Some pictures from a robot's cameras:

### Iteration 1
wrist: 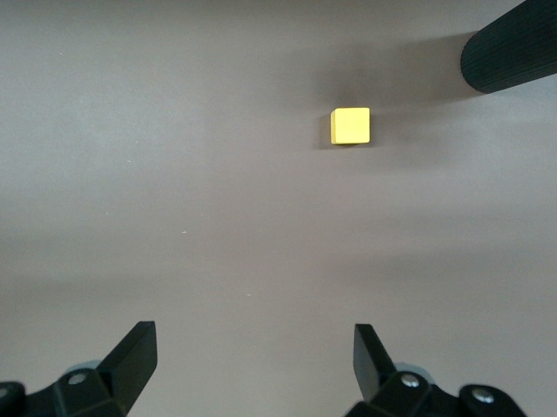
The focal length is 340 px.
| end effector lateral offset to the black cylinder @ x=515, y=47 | 289 mm right |

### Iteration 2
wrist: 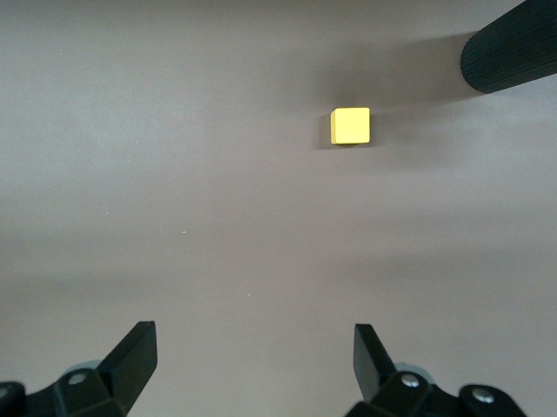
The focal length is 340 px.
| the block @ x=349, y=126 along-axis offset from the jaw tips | 337 mm |
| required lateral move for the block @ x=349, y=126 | Right |
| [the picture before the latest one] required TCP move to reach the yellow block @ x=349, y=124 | 114 mm right; 144 mm up; 337 mm forward |
